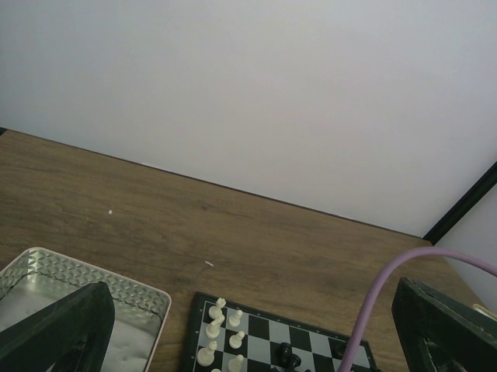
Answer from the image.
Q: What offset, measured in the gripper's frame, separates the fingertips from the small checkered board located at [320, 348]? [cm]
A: right: 9.6 centimeters, down: 31.3 centimeters, forward: 22.1 centimeters
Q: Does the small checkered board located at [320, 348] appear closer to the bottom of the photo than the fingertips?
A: yes
